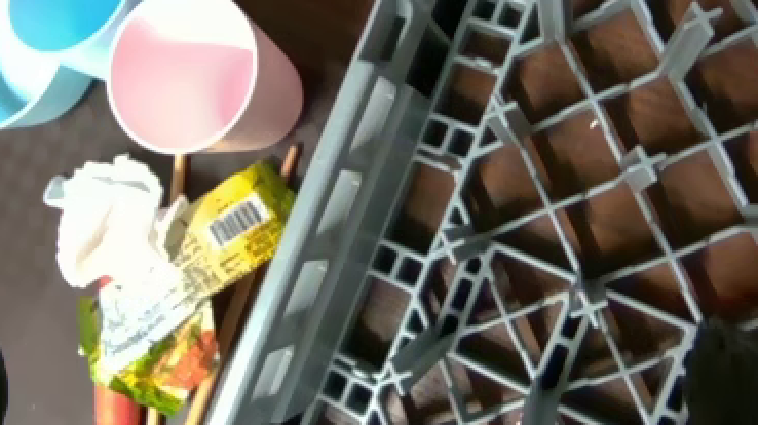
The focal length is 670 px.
> The distance from the gripper fingertips to the pink cup is what? Give it in m. A rough figure will do.
0.26 m
